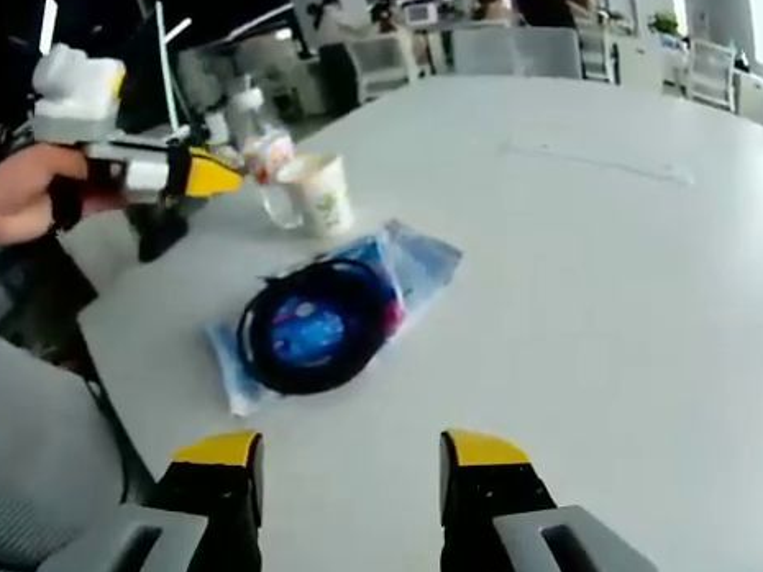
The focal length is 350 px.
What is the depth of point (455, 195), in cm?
38.1
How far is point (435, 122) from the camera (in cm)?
60.5
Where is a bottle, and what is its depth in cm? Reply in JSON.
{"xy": [266, 148], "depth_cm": 36.4}
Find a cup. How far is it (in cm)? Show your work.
Pixel: (314, 177)
Edges: (291, 200), (346, 189)
Apparent size = √((346 − 291)² + (200 − 189)²) = 56 px
Physical size ≈ 5.9 cm
Depth = focal length × physical size ÷ apparent size = 350 × 5.9 ÷ 56 = 36.9 cm
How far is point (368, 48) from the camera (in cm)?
223.0
